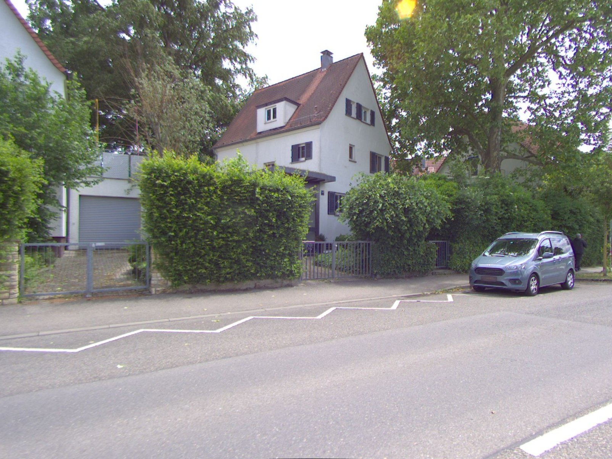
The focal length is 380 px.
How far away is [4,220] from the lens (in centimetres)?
741

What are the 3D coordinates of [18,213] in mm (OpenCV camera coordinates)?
(-5979, -321, 7967)

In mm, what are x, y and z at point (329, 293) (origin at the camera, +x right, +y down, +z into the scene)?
(611, 1613, 9902)

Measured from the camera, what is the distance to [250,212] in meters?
9.71

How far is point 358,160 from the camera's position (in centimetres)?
2272

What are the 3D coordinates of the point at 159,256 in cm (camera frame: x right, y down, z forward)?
(-345, 60, 896)

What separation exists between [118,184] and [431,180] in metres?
13.8

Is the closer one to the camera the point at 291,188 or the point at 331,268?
the point at 291,188

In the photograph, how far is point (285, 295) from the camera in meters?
9.44

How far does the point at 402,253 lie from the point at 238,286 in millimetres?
5852

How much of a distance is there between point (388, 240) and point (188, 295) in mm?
6604

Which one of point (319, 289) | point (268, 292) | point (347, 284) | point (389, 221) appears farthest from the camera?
point (389, 221)

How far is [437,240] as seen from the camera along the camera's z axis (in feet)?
48.2

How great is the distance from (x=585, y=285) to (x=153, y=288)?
41.5ft

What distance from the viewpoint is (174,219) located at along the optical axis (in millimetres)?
8964

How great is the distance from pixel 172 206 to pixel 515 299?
8.51 metres

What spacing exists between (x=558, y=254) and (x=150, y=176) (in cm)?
1163

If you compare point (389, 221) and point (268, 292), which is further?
point (389, 221)

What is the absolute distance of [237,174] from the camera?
31.6 ft

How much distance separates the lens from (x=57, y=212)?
14.0m

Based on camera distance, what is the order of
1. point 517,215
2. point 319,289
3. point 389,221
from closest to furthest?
point 319,289 → point 389,221 → point 517,215

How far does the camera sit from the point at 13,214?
7598 millimetres

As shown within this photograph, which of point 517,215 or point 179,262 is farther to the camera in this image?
point 517,215
